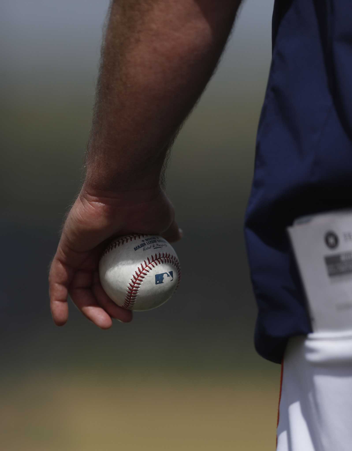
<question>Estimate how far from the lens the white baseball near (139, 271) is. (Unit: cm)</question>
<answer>~79.2 centimeters.</answer>
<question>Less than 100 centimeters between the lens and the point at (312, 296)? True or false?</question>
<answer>True.</answer>
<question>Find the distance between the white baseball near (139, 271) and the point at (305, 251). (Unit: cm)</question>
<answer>~26.4 centimeters.</answer>
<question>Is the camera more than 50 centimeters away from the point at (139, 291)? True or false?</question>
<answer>True.</answer>
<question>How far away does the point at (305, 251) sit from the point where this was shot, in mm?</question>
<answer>~556 millimeters.</answer>
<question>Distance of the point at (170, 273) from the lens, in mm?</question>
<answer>~816 millimeters.</answer>
